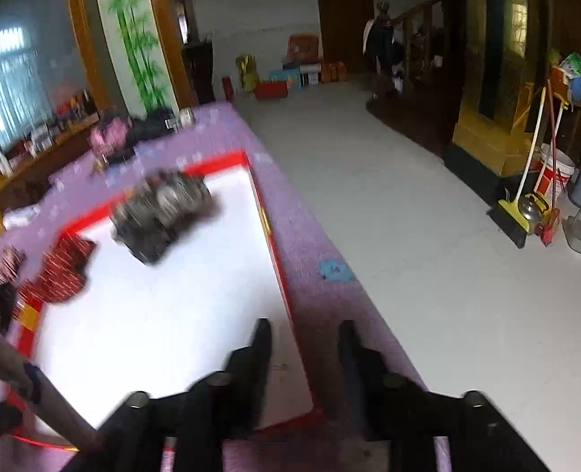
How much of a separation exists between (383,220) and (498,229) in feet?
2.145

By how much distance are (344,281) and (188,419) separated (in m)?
0.145

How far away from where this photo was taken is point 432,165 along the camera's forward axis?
1.659 metres

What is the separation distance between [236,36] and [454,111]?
10.354 ft

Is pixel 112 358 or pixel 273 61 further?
pixel 273 61

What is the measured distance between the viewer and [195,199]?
0.207 metres

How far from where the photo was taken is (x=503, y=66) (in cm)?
87.7

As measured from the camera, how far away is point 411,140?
195.1cm

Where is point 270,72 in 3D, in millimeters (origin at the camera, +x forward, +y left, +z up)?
(3426, 304, 2351)

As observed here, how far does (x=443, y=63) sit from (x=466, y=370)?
8.926 feet

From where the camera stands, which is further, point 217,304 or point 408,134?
point 408,134

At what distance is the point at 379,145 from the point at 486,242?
1.109 metres

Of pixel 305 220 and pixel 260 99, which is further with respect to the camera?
pixel 260 99

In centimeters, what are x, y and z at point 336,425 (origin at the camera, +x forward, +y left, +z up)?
(11.5, -2.3, -9.6)

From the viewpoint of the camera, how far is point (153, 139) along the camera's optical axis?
0.505m

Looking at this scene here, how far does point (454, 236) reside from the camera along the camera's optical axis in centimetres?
116.7

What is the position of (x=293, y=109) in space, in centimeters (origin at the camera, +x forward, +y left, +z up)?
(277.8, -1.7, 138.8)

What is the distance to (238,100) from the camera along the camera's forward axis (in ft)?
11.344

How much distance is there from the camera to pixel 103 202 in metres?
0.360

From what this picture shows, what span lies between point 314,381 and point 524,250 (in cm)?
146.7

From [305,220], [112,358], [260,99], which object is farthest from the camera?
[260,99]

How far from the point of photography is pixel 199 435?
5.2 cm

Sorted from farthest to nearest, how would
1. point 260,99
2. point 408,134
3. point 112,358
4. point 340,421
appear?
point 260,99 → point 408,134 → point 112,358 → point 340,421
